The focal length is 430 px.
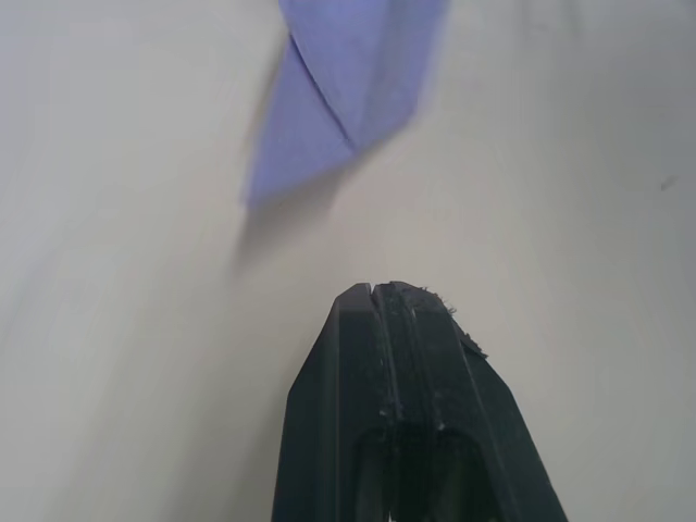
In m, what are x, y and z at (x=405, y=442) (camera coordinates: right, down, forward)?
(0.008, 0.025, 0.057)

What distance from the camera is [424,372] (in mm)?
62

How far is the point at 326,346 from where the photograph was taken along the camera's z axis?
70 mm

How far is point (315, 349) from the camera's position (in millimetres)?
73

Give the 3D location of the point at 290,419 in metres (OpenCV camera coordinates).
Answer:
(-0.009, 0.024, 0.063)

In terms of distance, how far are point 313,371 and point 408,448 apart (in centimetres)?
1.9

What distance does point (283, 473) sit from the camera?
5.7cm

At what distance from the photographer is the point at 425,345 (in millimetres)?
65

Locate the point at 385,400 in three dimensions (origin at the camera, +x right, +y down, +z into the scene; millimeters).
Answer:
(5, 19, 59)

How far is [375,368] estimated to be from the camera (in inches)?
2.48

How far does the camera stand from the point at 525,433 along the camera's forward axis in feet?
0.197

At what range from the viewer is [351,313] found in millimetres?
71

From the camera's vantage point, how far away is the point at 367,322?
0.069 metres
